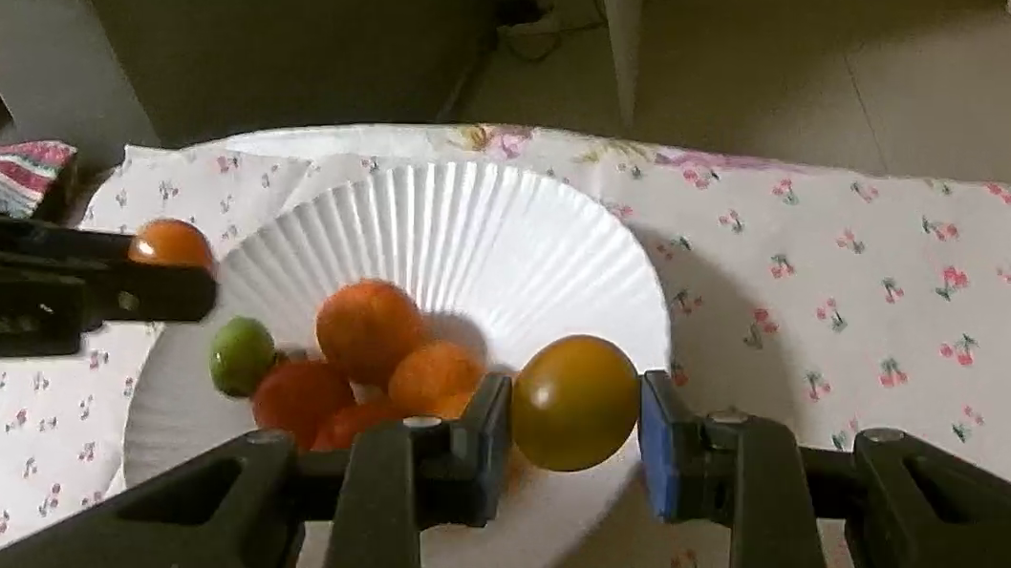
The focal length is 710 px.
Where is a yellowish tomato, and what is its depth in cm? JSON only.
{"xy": [573, 403], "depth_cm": 13.1}
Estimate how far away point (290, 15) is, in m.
0.582
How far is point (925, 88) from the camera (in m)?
0.922
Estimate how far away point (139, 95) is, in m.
0.421
